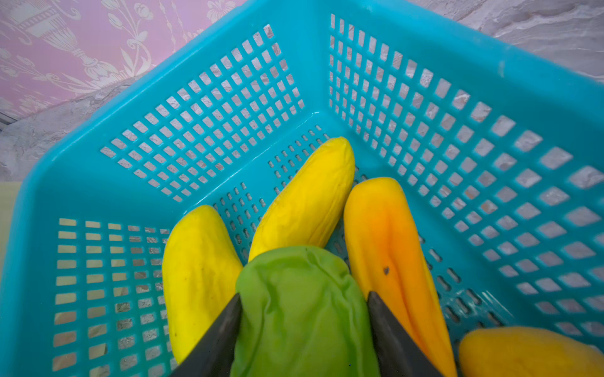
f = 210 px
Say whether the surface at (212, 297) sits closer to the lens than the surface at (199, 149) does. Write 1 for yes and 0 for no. 1
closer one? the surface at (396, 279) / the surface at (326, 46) the surface at (396, 279)
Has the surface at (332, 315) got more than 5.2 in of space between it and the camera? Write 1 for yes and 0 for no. 0
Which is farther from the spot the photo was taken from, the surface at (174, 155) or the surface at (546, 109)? the surface at (174, 155)
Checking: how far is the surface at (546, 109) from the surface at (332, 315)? 4.2 in
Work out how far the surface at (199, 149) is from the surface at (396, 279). 7.6 in
